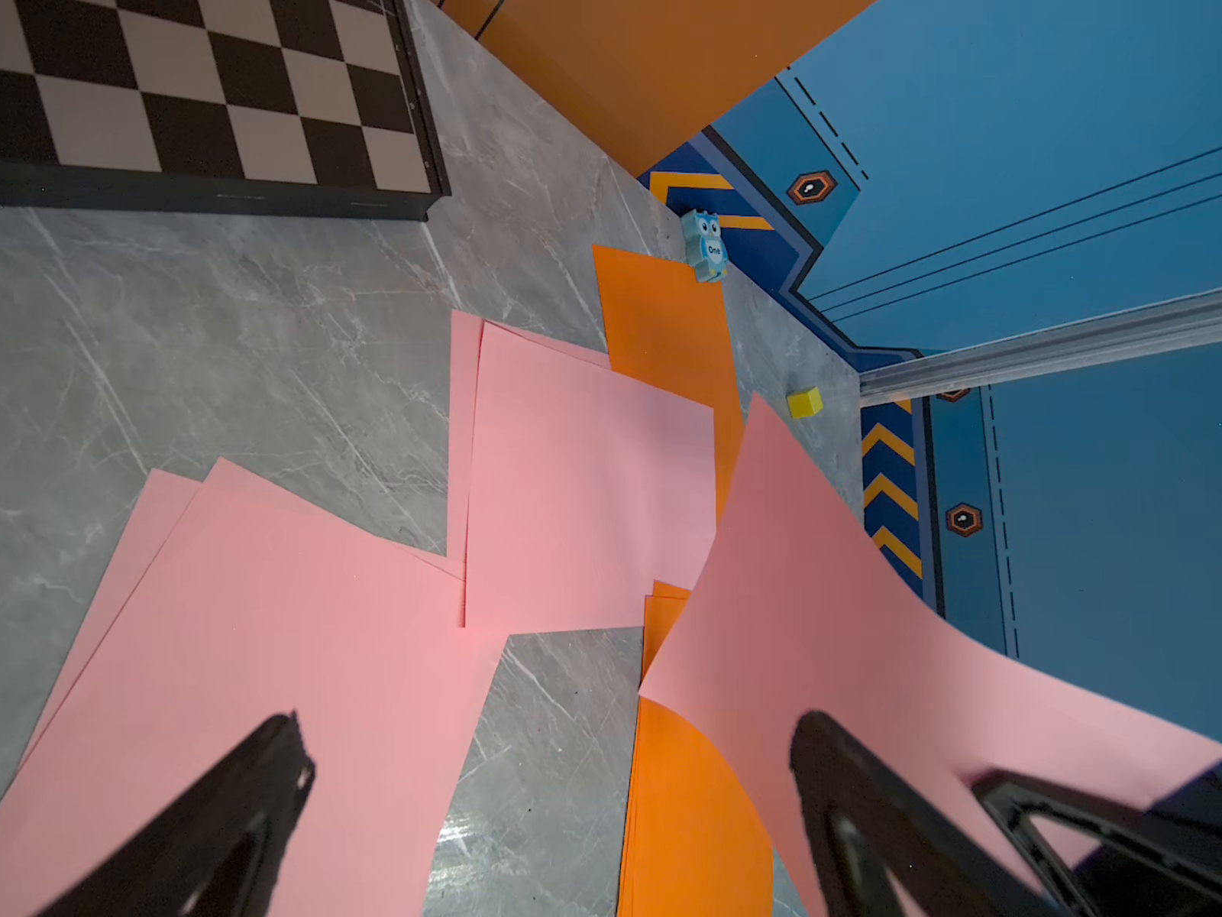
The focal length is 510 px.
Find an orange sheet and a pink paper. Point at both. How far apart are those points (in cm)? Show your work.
Orange sheet: pixel (697, 842), depth ≈ 46.4 cm
Pink paper: pixel (590, 450), depth ≈ 44.0 cm
Offset across the image ≈ 34.7 cm
Depth offset = 46.4 − 44.0 = 2.4 cm
Distance = √(offset across the image² + depth offset²) = √(34.7² + 2.4²) = 34.8 cm
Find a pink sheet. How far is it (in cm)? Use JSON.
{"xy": [279, 609], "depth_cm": 28.0}
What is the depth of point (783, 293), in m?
0.711
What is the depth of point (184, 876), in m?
0.064
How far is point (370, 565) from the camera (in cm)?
31.3
